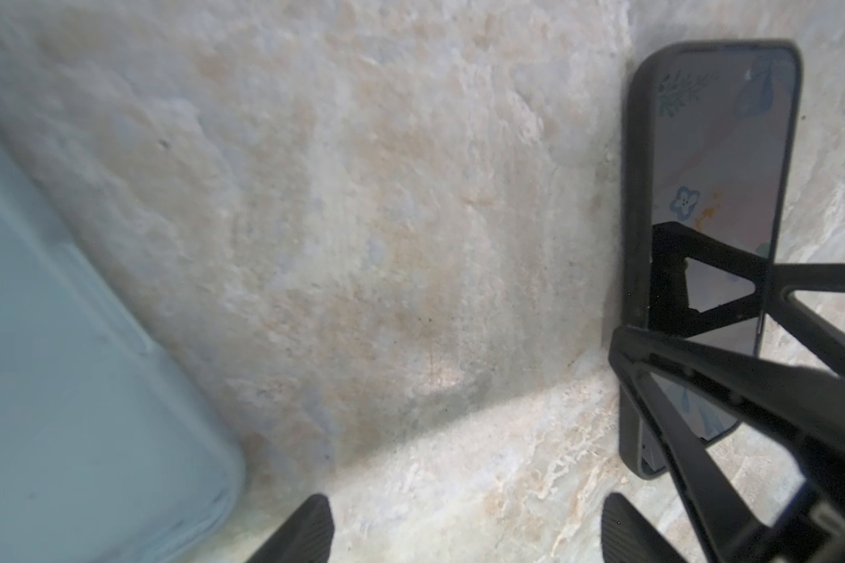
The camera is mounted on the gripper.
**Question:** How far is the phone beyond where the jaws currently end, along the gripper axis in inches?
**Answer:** 2.7

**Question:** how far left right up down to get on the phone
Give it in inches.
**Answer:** 3.2 right / 3.5 up

